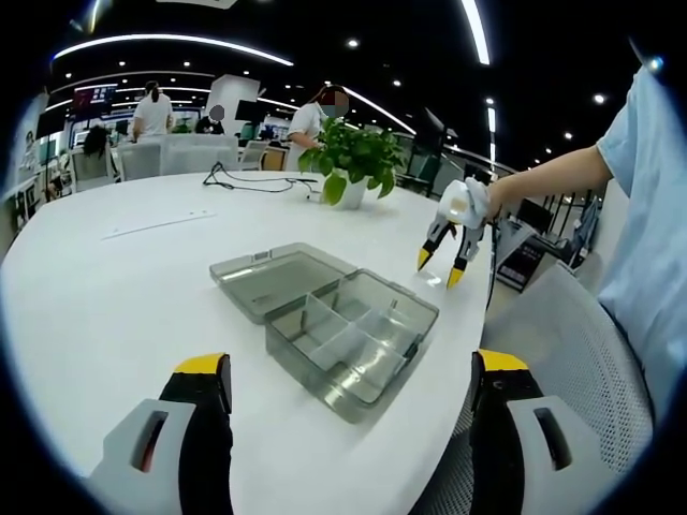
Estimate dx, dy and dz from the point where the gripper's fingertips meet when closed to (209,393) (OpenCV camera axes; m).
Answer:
(-0.057, -0.006, -0.052)

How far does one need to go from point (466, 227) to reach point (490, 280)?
258 mm

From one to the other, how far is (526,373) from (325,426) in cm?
14.9

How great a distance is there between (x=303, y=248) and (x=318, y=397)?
0.764 ft

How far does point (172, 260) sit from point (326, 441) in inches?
12.60

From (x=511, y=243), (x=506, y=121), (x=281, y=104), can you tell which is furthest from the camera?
(x=281, y=104)

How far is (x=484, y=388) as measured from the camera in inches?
2.71

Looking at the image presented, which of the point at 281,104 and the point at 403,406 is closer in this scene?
the point at 403,406

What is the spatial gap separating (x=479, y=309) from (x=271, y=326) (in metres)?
0.36

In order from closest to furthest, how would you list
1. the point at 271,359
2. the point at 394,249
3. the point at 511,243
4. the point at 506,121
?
the point at 271,359 → the point at 394,249 → the point at 511,243 → the point at 506,121

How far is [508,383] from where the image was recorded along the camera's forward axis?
66 mm

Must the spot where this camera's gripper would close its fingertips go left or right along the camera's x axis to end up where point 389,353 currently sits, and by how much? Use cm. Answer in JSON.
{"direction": "right", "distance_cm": 2.9}

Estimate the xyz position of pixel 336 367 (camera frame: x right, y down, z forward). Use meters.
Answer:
(-0.012, 0.107, 0.200)

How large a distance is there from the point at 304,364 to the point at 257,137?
4153 mm

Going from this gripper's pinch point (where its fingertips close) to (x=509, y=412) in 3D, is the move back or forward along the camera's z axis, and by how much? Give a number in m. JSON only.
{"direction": "back", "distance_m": 0.065}

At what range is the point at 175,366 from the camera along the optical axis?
141mm

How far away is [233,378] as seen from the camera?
158 mm

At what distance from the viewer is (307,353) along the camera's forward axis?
0.21m

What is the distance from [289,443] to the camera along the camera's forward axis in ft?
0.40

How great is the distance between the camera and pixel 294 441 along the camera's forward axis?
124 millimetres

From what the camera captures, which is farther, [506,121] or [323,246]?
[506,121]

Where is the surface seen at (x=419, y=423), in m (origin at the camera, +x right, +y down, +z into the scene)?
(0.063, 0.151, 0.157)

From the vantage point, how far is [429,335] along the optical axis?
27.6 centimetres

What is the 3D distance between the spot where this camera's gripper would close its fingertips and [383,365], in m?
0.07

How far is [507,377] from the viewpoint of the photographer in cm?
7.0

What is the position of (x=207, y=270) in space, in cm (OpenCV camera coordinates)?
(-20.1, 2.0, 27.7)
